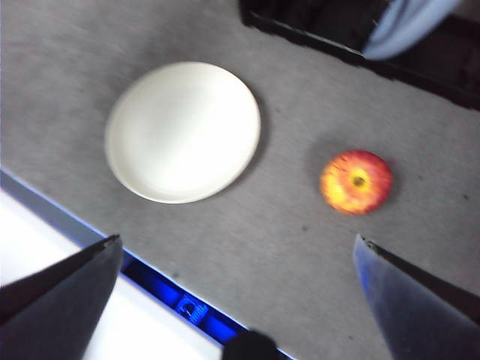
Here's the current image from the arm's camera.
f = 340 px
If the image were flipped top to bottom before planning, on which side, left or right, would the red-and-yellow apple appear?
A. right
B. left

A

To push the red-and-yellow apple out of the shot without it ever being centred, should the camera turn right or left?
A. left
B. right

A

